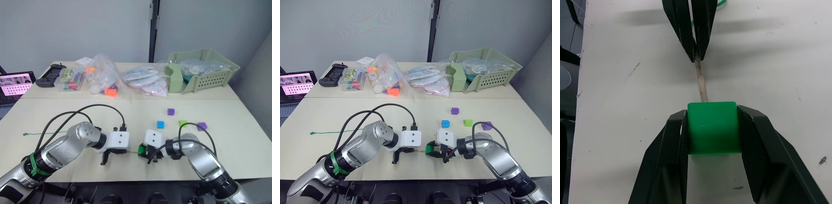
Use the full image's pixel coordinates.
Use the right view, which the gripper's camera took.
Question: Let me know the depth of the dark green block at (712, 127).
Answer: About 8.6 cm from the camera.

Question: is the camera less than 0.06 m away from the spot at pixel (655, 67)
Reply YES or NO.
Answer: NO

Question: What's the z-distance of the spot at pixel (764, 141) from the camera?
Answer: Around 6.3 cm.

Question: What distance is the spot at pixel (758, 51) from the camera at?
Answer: Close to 14.6 cm.

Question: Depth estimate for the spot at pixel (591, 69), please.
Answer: Close to 13.4 cm.

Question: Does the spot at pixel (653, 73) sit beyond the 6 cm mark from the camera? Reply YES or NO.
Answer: YES

